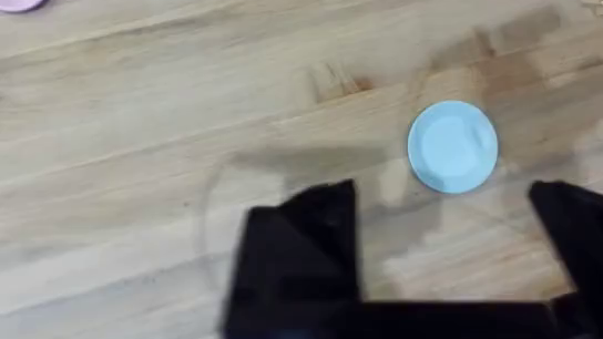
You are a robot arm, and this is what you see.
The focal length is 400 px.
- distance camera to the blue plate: 19.7 inches
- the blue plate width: 4.5 inches
